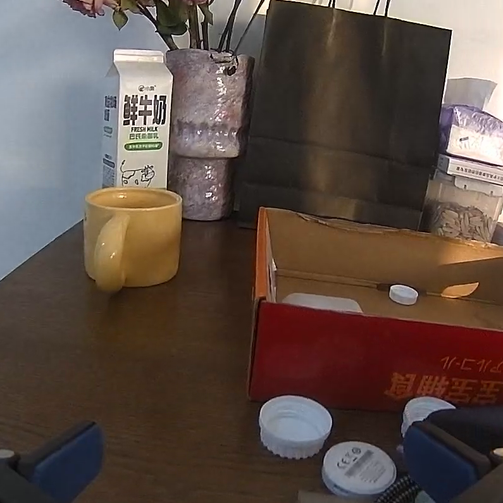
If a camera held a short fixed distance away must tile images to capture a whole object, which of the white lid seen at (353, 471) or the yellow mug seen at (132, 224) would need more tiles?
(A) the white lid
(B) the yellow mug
(B)
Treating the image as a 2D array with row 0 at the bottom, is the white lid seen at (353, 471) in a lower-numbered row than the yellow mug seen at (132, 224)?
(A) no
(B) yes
(B)
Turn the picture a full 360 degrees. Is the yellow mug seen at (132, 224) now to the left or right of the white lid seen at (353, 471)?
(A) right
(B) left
(B)
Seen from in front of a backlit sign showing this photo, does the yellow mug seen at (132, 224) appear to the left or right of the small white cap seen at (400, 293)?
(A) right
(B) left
(B)
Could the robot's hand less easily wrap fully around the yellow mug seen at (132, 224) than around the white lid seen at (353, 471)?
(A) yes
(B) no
(A)
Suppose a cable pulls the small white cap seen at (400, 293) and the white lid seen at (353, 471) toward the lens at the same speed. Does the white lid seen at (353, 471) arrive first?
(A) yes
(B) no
(A)
